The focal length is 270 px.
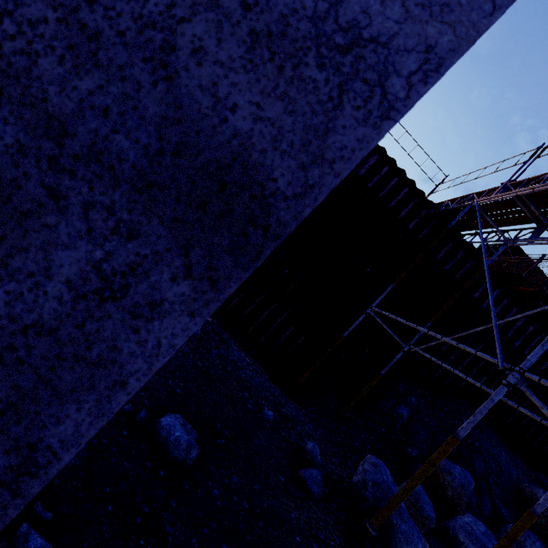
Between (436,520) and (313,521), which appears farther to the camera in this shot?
(436,520)

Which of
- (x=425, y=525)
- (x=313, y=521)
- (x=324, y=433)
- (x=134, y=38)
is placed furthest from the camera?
(x=324, y=433)

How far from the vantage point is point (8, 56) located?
1.25 ft

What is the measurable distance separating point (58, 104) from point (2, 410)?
0.46m

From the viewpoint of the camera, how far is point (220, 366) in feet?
28.4

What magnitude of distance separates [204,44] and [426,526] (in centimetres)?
763

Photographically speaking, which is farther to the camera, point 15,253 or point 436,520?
point 436,520

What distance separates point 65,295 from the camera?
41cm

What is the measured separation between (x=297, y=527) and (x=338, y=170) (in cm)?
363

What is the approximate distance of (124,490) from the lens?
2.04 meters

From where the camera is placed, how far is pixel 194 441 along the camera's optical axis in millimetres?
2785

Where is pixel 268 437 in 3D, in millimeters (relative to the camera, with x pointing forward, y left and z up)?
(8539, 173, -5083)

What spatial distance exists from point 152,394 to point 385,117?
350cm

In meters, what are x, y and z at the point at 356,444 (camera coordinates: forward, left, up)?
(6.86, -2.07, -4.28)

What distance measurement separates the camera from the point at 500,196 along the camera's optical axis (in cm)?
648

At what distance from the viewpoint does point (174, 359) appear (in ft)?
26.6

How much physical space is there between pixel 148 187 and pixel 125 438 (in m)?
2.76

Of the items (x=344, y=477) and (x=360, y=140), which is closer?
(x=360, y=140)

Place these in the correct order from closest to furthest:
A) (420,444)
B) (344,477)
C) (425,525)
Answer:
(344,477) < (425,525) < (420,444)

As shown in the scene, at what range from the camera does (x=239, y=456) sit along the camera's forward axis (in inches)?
133

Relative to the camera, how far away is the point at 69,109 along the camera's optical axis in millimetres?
391

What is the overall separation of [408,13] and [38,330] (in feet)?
2.43

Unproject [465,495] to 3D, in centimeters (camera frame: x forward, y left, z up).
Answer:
(646, -451, -522)
